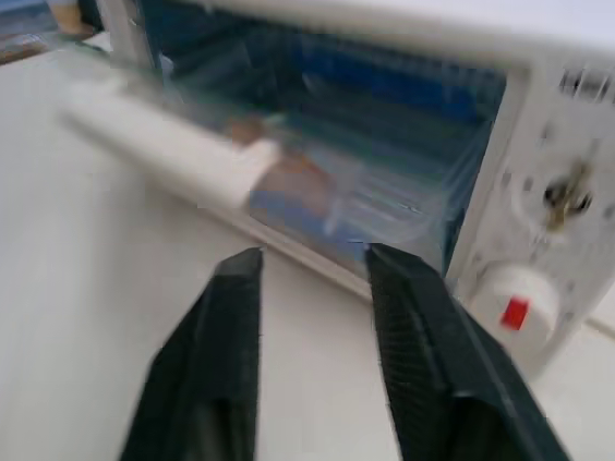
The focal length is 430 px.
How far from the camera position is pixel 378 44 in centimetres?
17.8

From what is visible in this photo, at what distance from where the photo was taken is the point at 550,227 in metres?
0.17

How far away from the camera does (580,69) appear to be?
0.14 m

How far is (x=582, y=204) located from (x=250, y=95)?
0.28 meters

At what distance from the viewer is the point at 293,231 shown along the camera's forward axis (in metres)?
0.27

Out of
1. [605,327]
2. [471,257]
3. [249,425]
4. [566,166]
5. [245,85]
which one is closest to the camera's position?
[249,425]

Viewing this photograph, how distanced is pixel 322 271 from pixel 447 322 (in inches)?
7.42

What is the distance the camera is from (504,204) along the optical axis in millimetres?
180

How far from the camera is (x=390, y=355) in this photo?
7.8cm

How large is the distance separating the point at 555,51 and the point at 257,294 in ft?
0.42

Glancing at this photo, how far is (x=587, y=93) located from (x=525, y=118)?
0.068 ft

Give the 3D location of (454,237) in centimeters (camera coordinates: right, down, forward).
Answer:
(8.0, 0.3, 23.6)

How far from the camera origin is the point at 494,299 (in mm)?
192

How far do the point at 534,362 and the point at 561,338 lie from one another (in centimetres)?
2.4

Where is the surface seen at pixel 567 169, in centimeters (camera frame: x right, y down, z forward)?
(9.4, -2.2, 15.6)

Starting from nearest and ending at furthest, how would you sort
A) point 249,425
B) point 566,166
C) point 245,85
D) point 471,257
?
point 249,425 → point 566,166 → point 471,257 → point 245,85

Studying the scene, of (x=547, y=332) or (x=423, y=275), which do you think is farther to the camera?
(x=547, y=332)

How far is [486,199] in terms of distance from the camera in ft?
0.61

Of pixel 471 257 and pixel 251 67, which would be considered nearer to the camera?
pixel 471 257

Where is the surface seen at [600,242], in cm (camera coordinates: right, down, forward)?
(11.0, 0.4, 16.4)

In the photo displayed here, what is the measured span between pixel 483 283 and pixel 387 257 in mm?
132

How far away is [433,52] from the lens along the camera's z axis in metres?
0.17

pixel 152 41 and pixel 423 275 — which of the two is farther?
pixel 152 41
